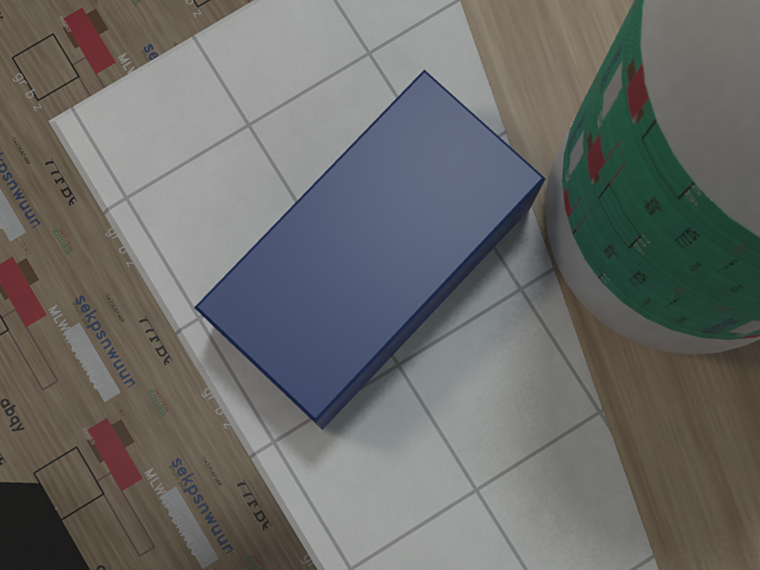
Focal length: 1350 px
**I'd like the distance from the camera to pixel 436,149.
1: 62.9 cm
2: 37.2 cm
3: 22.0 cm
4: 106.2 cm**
2

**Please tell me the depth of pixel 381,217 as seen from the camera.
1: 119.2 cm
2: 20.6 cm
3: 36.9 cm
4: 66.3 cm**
3

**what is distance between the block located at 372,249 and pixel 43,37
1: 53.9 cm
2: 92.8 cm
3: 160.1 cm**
2

